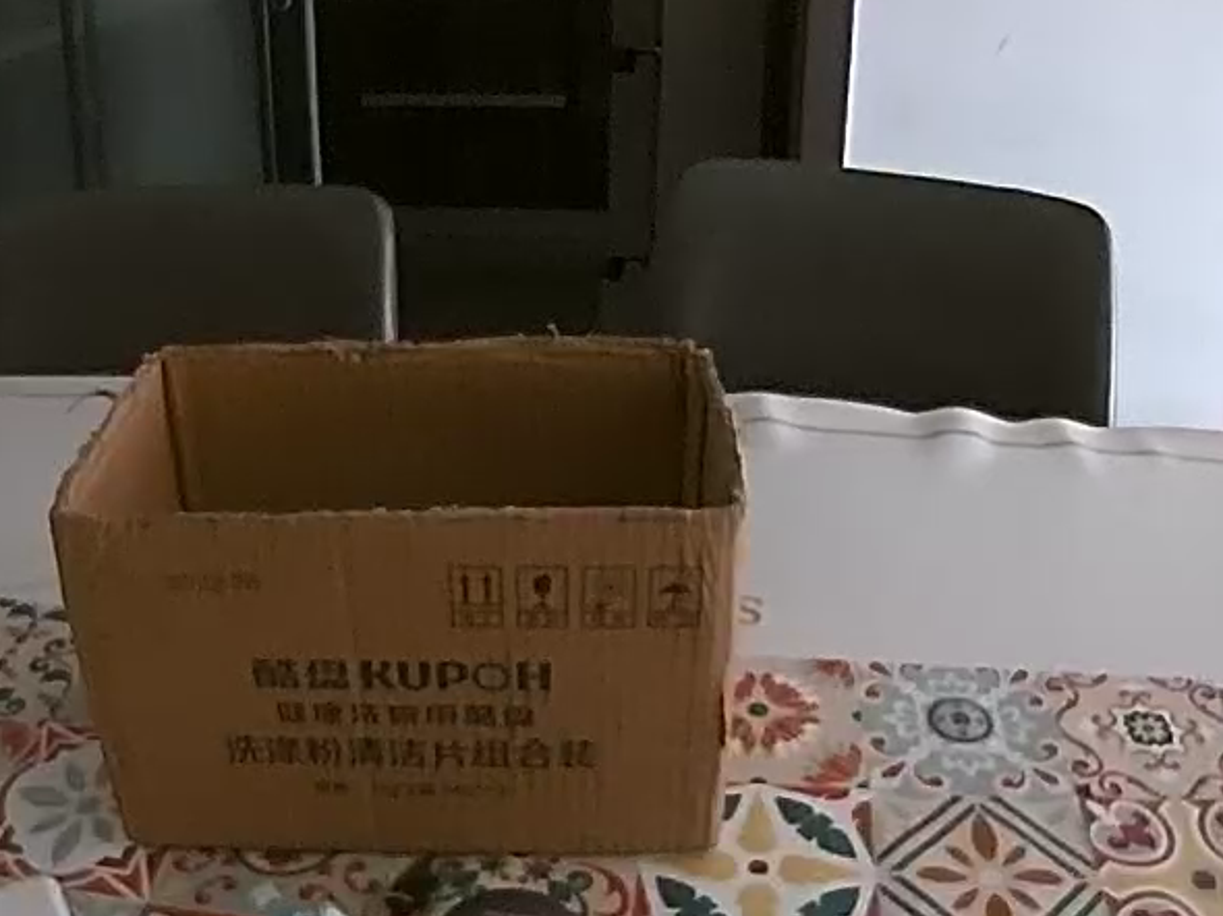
1. If a crop mistakenly cut the part of the open cardboard box at (409, 597) out of the photo, which half was removed, left or right? Return JSON.
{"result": "left"}
2. Would the open cardboard box at (409, 597) appear on the right or left if this photo were shown mirrored? Return JSON.
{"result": "right"}
